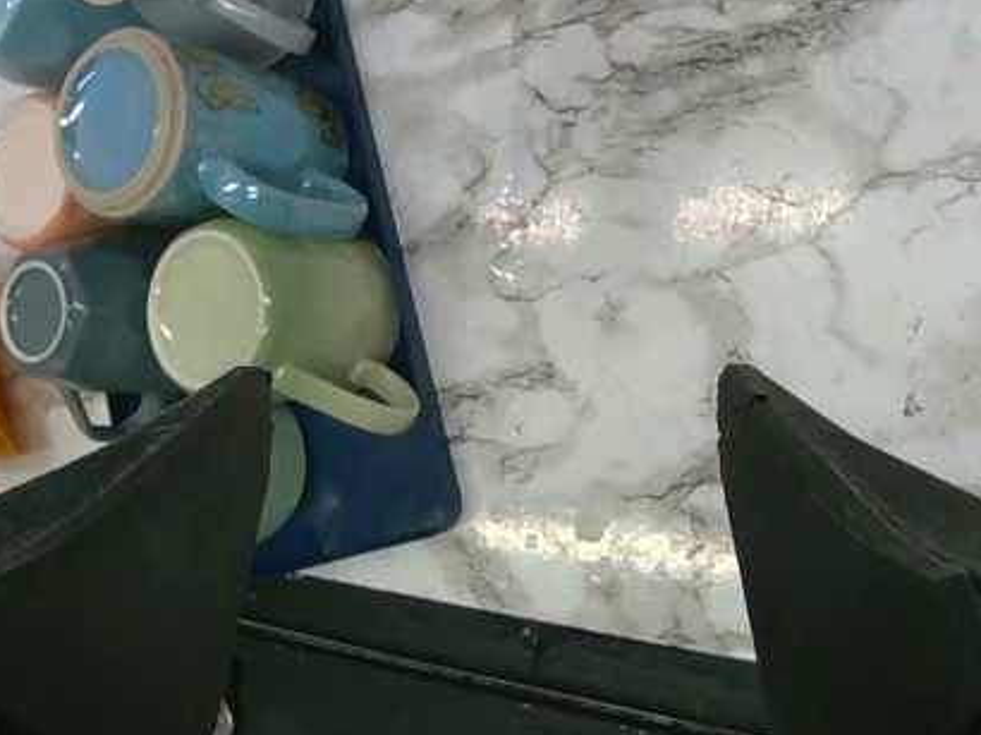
Operator: In a y-up frame laid over the photo, is the y component of the offset vector from the blue mug at 175,132 toward the dark teal cup at 75,298 negative or positive?
Robot: negative
Operator: Which side should I shove the blue mug at 175,132 from, right or left, so it slides out of the frame across the closer side edge?
Robot: right
Operator: Someone directly behind the camera, looking where it looks, wants to face the dark teal cup at 75,298. Should they turn left or right?
Robot: left
